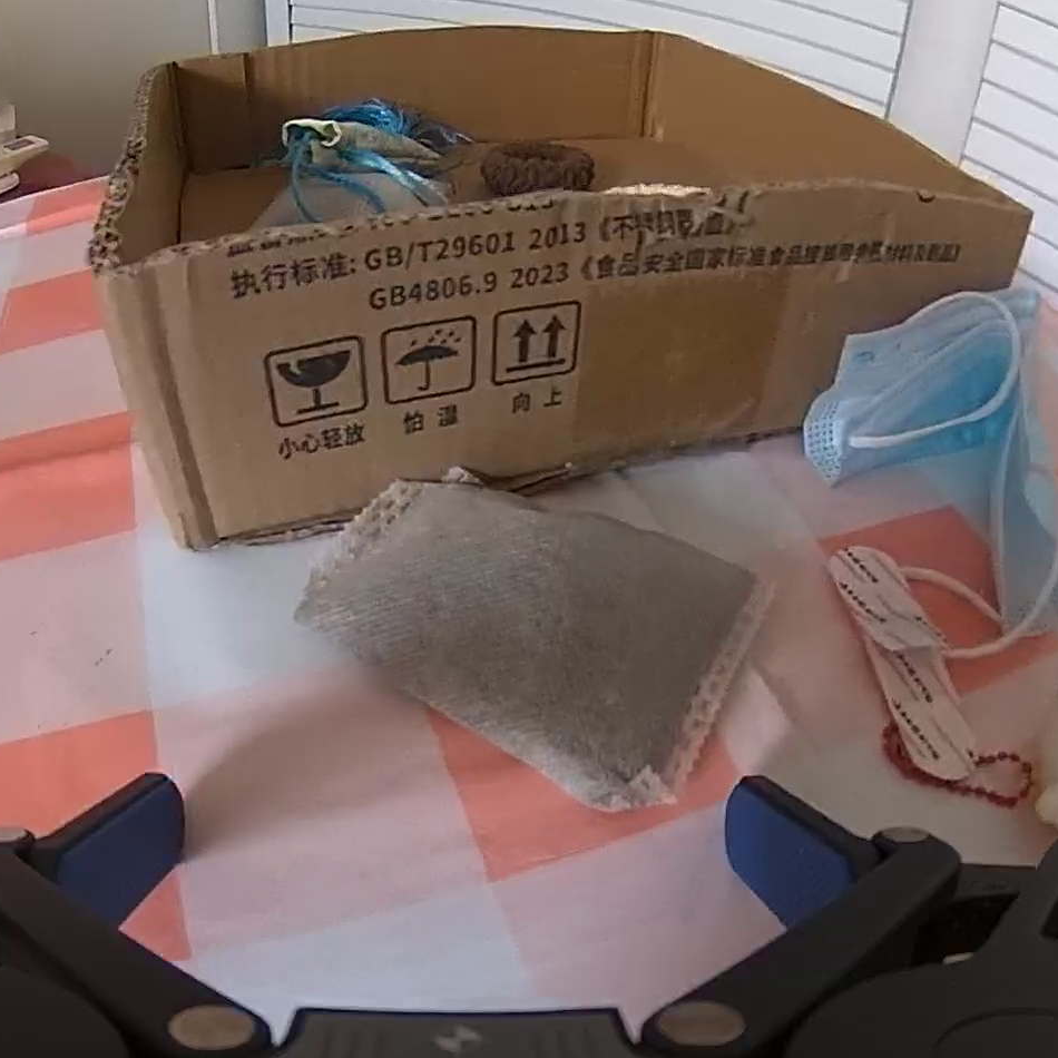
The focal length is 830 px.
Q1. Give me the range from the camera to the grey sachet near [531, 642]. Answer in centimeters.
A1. Its depth is about 15.8 cm.

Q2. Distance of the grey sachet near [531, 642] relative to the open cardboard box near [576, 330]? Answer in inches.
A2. 2.8 in or so.

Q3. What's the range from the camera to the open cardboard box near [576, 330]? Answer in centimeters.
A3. 17.6 cm or so.

